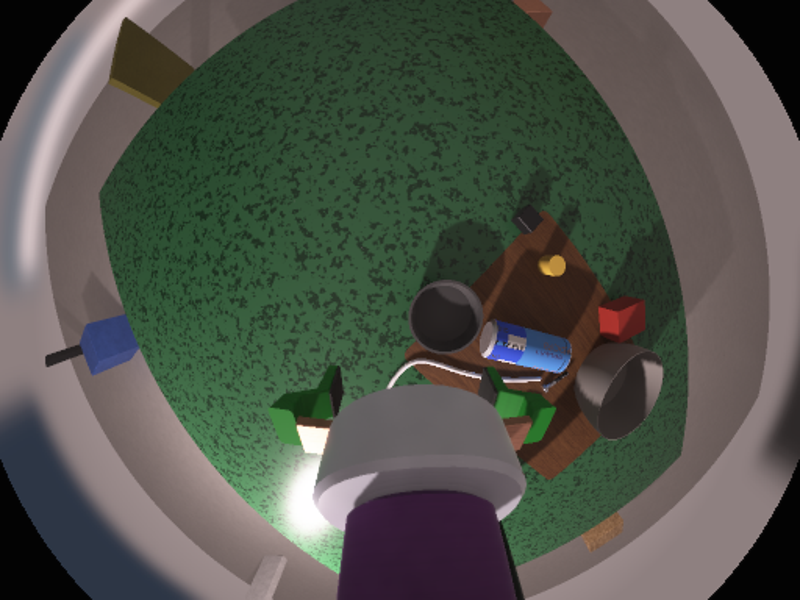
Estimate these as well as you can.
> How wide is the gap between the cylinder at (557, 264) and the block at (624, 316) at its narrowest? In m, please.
0.114 meters
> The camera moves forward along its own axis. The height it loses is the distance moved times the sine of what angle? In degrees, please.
82°
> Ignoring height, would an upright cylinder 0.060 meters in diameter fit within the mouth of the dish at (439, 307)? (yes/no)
yes
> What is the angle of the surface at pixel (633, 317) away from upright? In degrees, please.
90°
